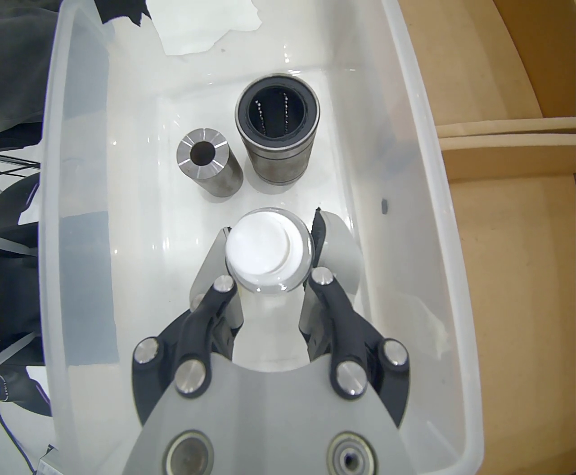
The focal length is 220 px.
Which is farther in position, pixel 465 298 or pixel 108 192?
pixel 108 192

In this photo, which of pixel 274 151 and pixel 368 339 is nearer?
pixel 368 339

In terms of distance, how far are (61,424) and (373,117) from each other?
0.787 feet

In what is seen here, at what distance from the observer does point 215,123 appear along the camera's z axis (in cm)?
20.4

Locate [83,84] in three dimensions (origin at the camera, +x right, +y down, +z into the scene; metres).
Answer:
(-0.128, -0.093, 0.128)

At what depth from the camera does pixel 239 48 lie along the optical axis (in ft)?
0.576

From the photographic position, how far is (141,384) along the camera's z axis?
0.061 metres

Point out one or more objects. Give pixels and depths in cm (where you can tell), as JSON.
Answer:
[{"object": "clear plastic bin", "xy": [417, 134]}, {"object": "smaller steel sleeve", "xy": [208, 160], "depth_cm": 16.0}, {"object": "dark linear bearing", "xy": [277, 132]}]

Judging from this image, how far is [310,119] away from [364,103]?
0.052 metres

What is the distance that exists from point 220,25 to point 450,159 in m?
0.193

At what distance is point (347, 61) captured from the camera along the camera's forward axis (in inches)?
6.54

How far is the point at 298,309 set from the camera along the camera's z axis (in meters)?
0.184

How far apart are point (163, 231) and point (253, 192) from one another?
89mm

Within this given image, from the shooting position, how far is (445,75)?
0.196 metres

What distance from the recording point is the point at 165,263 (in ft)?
0.629

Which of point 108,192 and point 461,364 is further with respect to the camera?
point 108,192

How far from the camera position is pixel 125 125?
0.204 metres

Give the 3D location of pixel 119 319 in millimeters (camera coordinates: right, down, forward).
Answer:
(-146, 81, 187)
